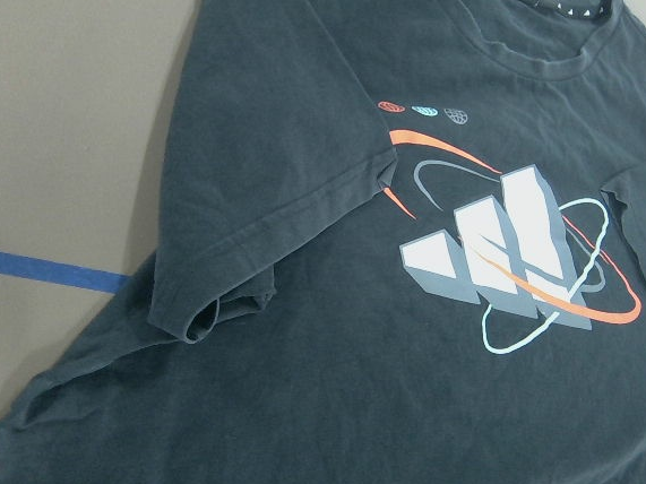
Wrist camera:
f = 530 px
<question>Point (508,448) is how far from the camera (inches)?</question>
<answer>13.0 inches</answer>
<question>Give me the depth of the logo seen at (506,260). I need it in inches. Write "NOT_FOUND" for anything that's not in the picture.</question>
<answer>14.3 inches</answer>
